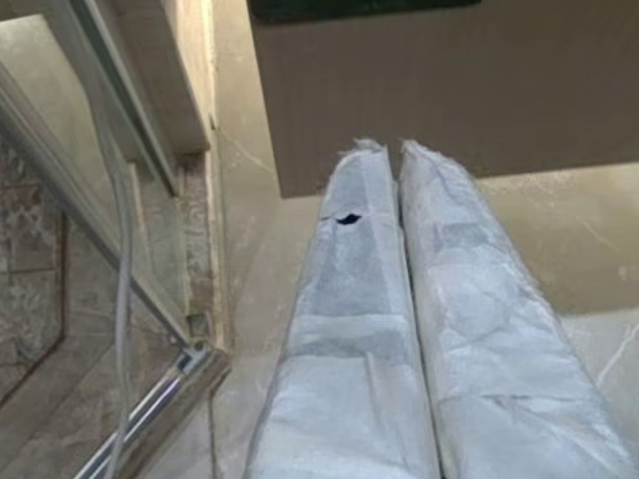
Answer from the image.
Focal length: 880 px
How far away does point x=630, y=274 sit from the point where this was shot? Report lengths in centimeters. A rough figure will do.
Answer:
The camera is 75cm from point x=630, y=274.
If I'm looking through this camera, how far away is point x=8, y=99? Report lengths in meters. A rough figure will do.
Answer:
Around 0.31m.
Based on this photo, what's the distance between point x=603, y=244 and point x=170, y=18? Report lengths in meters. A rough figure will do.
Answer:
Roughly 0.43m.
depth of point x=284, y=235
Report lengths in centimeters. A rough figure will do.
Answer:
Depth: 77cm.
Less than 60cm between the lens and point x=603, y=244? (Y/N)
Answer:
N
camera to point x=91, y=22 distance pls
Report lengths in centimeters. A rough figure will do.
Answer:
Maybe 48cm.
